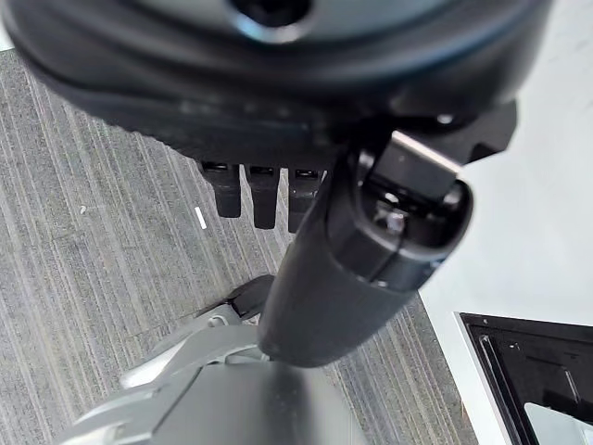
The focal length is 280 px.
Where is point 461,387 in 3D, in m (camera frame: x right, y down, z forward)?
(0.349, 0.356, 0.640)

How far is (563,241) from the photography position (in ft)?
1.14

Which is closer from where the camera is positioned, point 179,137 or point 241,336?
point 179,137

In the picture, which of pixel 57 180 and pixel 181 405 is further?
pixel 57 180

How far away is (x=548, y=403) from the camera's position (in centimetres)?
45.1

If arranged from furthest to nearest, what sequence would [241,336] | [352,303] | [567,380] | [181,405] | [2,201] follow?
1. [2,201]
2. [567,380]
3. [241,336]
4. [181,405]
5. [352,303]

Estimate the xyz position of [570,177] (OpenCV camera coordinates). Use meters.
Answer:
(0.292, -0.061, 0.312)

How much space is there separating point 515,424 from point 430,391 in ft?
0.52

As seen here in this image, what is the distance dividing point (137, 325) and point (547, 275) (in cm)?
73.0

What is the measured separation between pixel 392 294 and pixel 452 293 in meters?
0.64

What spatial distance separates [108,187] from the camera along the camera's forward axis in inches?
23.85

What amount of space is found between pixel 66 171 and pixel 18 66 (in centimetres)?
26.0

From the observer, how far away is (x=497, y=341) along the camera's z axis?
52.5 cm

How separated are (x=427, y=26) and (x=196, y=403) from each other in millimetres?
135

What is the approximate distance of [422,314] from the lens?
0.66 metres

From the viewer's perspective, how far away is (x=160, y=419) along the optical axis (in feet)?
0.33

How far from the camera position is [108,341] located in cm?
57.4

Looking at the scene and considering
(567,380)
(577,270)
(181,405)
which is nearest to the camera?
(181,405)

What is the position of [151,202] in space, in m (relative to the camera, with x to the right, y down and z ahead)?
(-0.348, -0.066, 0.620)

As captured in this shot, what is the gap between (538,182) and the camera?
348 millimetres

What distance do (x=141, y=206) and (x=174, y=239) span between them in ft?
0.33

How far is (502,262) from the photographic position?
44.9cm

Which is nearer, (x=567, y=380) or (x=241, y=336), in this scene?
(x=241, y=336)
